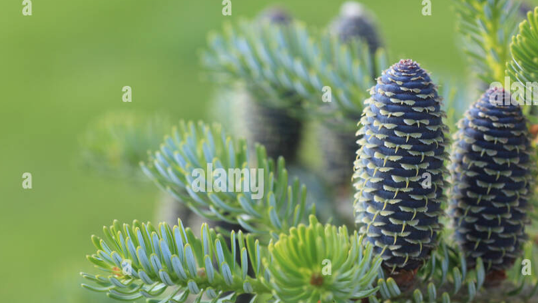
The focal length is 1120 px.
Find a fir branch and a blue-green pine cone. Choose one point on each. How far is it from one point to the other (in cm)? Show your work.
Fir branch: pixel (174, 266), depth ≈ 30.2 cm
Blue-green pine cone: pixel (401, 167), depth ≈ 30.4 cm
Offset in the image plane ≈ 6.7 cm
Depth offset = 30.4 - 30.2 = 0.2 cm
Total distance = √(offset in the image plane² + depth offset²) = √(6.7² + 0.2²) = 6.7 cm
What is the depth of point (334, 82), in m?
0.387
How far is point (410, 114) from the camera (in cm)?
30.2
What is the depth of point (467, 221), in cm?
32.6
